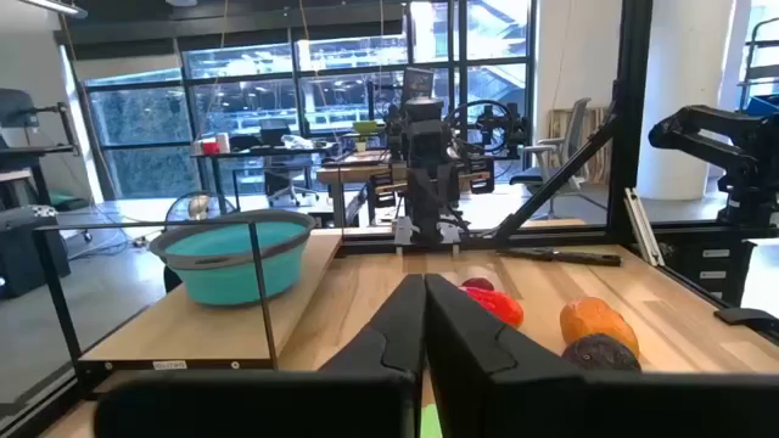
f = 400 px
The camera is two hundred sixty-three millimetres above the table.
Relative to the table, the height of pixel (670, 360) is zero millimetres.
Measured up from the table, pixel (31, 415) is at twenty millimetres.
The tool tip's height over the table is two hundred fifteen millimetres.
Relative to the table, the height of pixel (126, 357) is fifty-one millimetres.
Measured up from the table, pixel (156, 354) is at fifty millimetres.
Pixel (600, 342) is fifty-eight millimetres above the table.
